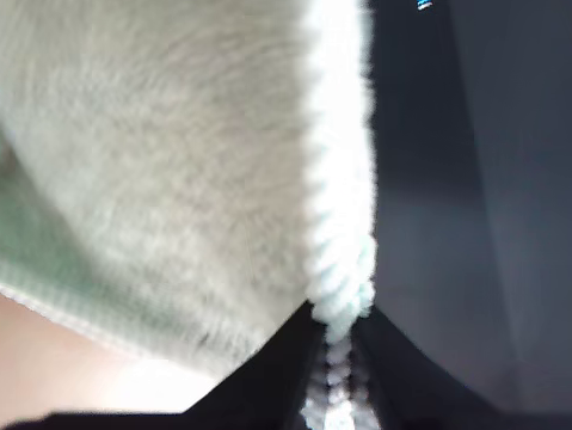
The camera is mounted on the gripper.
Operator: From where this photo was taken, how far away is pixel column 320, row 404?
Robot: 0.108 m.
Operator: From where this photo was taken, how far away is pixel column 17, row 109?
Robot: 0.224 m.
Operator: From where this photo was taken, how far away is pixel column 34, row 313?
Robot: 0.293 m.
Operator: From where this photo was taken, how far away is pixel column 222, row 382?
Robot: 0.089 m.
